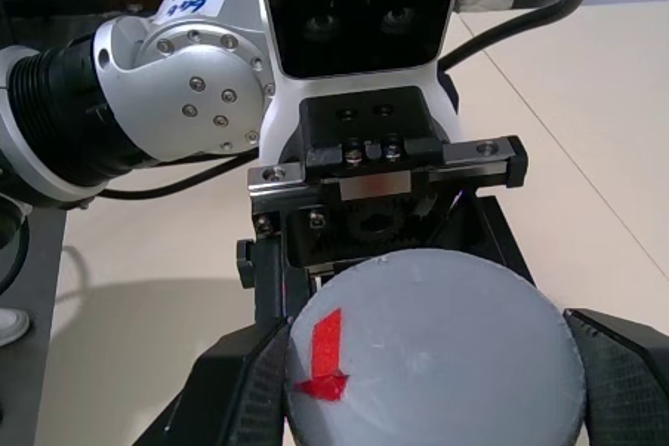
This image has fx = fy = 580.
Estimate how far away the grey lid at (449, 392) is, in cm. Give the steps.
Actual size ≈ 4.6 cm
Endpoints: (288, 380), (582, 402)
Size in pixels = √((582 - 288)² + (402 - 380)²) = 295 px
Distance from the camera = focal length · actual size / size in pixels = 580 · 4.6 / 295 = 9.0 cm
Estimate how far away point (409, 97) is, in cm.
15.4
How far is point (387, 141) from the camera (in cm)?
14.1
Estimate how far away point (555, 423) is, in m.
0.085
